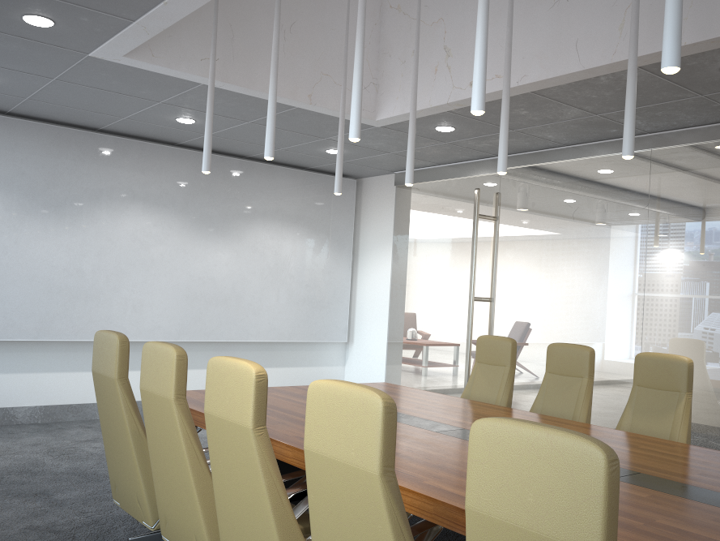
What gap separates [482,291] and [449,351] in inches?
37.8

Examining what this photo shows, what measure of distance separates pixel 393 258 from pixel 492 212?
194 cm

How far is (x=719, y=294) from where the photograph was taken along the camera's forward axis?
6621 millimetres

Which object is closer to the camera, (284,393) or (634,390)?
(634,390)

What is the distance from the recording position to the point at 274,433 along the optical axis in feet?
13.3

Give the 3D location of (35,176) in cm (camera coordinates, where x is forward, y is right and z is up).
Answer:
(820, -367, 106)

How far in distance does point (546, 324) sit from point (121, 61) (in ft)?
17.0

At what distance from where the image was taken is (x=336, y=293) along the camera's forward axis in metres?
10.8

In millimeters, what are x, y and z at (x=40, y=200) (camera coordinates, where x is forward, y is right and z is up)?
(8240, -3631, 789)

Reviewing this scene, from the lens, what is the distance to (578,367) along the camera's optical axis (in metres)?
5.71

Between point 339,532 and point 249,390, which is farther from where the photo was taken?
point 249,390

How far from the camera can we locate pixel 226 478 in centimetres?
317

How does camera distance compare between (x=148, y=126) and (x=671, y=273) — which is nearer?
(x=671, y=273)

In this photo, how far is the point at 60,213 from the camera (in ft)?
27.5

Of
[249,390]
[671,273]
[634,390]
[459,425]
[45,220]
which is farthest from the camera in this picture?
[45,220]

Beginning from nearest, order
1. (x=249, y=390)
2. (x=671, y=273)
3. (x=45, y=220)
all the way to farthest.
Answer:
(x=249, y=390)
(x=671, y=273)
(x=45, y=220)

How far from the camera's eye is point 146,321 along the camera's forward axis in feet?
29.5

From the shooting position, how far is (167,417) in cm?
360

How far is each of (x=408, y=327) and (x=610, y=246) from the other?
3.31 meters

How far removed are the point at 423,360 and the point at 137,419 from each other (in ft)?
19.6

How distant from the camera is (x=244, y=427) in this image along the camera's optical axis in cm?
293

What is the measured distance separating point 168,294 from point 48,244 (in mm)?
1559

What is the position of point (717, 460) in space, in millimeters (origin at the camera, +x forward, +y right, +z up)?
(3973, 2003, -1063)
